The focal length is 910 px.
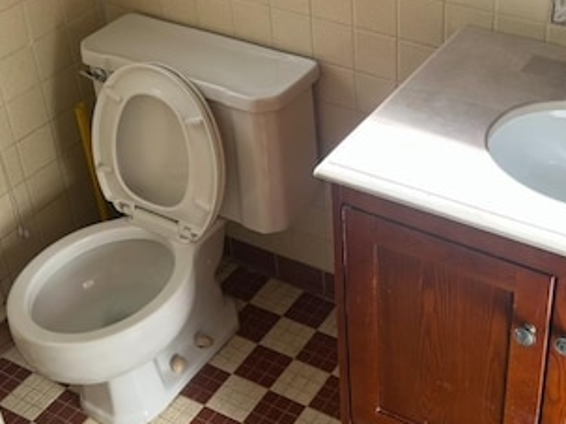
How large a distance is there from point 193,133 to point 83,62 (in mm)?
442

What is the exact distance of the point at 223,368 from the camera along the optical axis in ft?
7.64

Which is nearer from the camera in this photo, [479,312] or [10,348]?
[479,312]

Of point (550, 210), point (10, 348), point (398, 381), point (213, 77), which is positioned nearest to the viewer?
point (550, 210)

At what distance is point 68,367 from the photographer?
6.52 feet

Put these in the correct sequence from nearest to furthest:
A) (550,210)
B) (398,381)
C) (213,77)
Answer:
(550,210)
(398,381)
(213,77)

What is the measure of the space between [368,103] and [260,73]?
25cm

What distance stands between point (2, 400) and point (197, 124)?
0.84 metres

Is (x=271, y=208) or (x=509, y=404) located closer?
(x=509, y=404)

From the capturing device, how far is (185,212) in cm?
215

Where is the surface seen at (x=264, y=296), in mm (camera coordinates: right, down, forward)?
(-47, 227, 2539)

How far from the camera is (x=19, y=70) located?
220 cm

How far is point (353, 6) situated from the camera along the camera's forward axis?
1.94 m

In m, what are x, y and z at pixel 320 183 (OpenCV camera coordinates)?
(0.09, -0.07, 2.26)

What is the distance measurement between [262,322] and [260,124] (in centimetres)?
68

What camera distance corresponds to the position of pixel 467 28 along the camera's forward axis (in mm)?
1783

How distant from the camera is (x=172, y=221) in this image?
2192mm

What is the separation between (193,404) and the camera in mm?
2237

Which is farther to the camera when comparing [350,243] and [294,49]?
[294,49]

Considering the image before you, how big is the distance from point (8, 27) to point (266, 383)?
3.38 ft

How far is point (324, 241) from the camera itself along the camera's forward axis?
94.2 inches

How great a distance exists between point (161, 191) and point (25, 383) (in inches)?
22.8

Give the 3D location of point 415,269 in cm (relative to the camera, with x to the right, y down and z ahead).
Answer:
(22, 9, 149)
